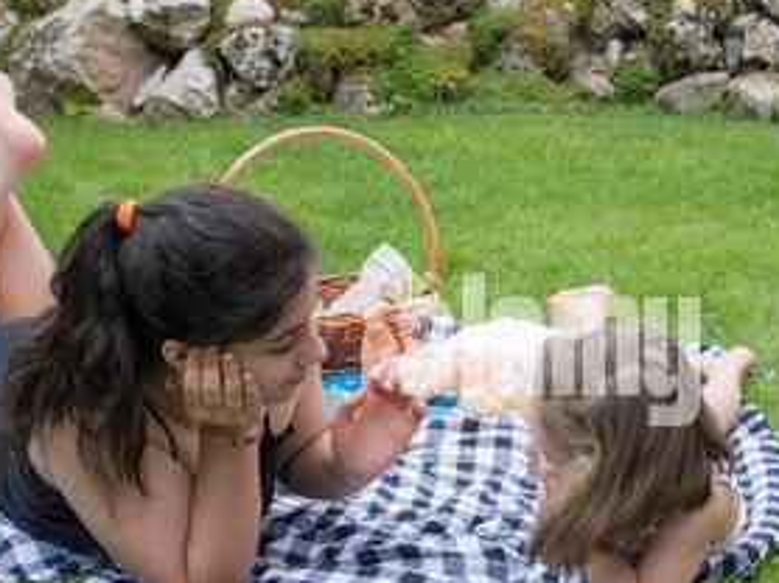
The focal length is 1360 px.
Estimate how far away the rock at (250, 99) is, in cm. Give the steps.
Opposite edges: (223, 96), (279, 96)
True size: about 30.7 cm
Size in the image = 279 - 223 = 56 px
Depth = focal length * true size / size in the image = 1360 * 30.7 / 56 = 745.6 cm
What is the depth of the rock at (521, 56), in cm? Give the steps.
Opposite edges: (495, 65), (543, 68)
True size: about 28.1 cm
Size in the image = sqrt((543 - 495)^2 + (68 - 65)^2) = 48 px
Depth = focal length * true size / size in the image = 1360 * 28.1 / 48 = 796.2 cm
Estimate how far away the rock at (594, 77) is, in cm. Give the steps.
Opposite edges: (592, 54), (592, 100)
True size: about 27.2 cm
Size in the image = 100 - 54 = 46 px
Depth = focal length * true size / size in the image = 1360 * 27.2 / 46 = 804.2 cm
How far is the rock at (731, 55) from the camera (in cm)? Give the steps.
Opposite edges: (732, 34), (732, 72)
True size: about 22.6 cm
Size in the image = 72 - 34 = 38 px
Depth = focal length * true size / size in the image = 1360 * 22.6 / 38 = 808.8 cm
